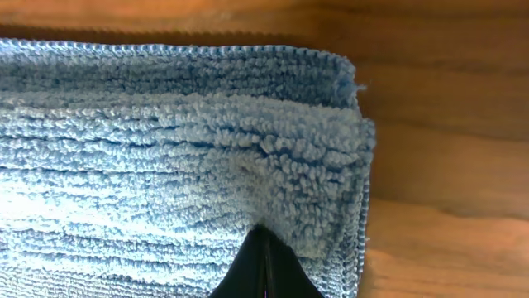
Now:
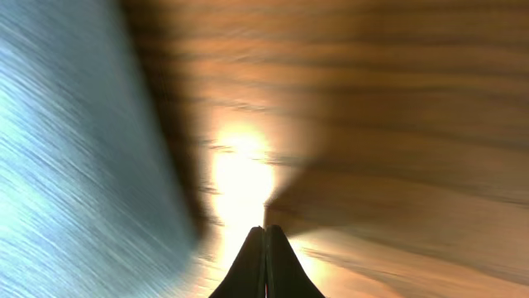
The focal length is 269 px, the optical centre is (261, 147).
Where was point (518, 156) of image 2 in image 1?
[383, 70]
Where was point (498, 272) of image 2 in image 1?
[386, 195]
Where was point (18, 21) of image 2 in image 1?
out of view
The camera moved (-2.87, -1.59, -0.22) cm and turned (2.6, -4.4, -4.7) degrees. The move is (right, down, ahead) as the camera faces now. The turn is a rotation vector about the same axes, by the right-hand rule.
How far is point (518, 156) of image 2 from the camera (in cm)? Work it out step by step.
Same point in image 1: (383, 70)
Lens distortion: small
With the camera's turn undone = (383, 70) rotated by (-2.6, 4.4, 4.7) degrees = (413, 92)
Disparity in x = 413 - 518 = -105 px
Pixels from centre = 413 - 261 = 152 px
Depth = (focal length * move right - pixels from centre * move ahead) / disparity = (269 * (-2.87) - 152 * (-0.22)) / (-105) = (-772.03 - (-33.44)) / (-105) = -738.59 / (-105) = 7.0 cm
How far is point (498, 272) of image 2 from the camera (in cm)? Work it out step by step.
Same point in image 1: (386, 195)
Lens distortion: small
With the camera's turn undone = (386, 195) rotated by (-2.6, 4.4, 4.7) degrees = (408, 221)
Disparity in x = 408 - 498 = -90 px
Pixels from centre = 408 - 261 = 147 px
Depth = (focal length * move right - pixels from centre * move ahead) / disparity = (269 * (-2.87) - 147 * (-0.22)) / (-90) = (-772.03 - (-32.34)) / (-90) = -739.69 / (-90) = 8.2 cm
